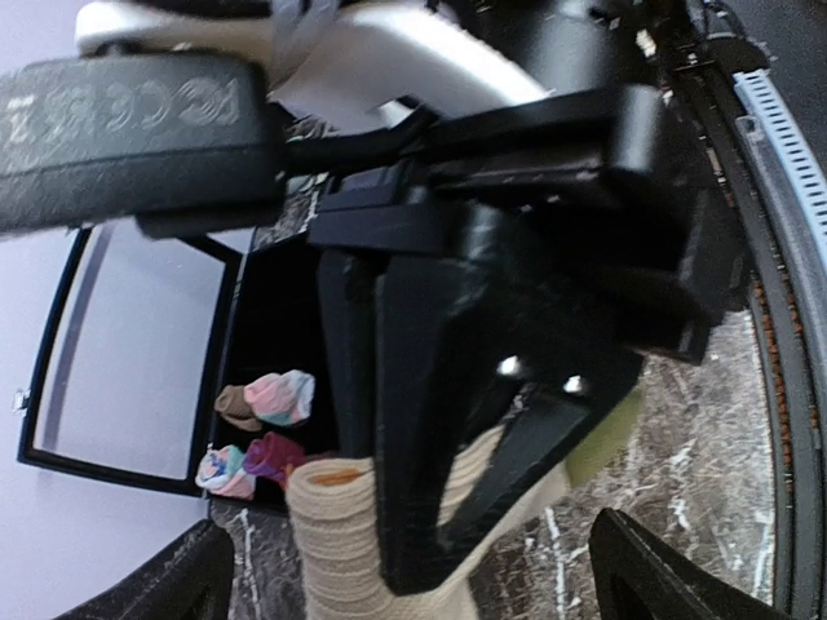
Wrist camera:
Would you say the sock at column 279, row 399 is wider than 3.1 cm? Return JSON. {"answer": true}
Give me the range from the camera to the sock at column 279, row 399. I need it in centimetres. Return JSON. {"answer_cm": 45.6}
